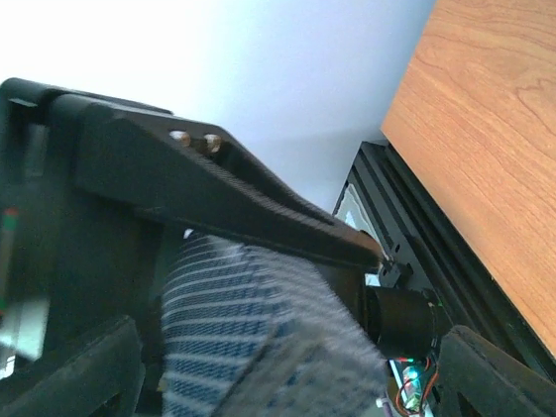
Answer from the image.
Is distance camera to the surface at (435, 175) smaller than 90cm? (yes/no)

yes

From where this photo was taken, how far away is the surface at (226, 198)?

9cm

How far away does the surface at (10, 14) sit from the point where this was shot?

45cm

Straight-line distance, the surface at (435, 175) to the surface at (278, 75)?

25cm

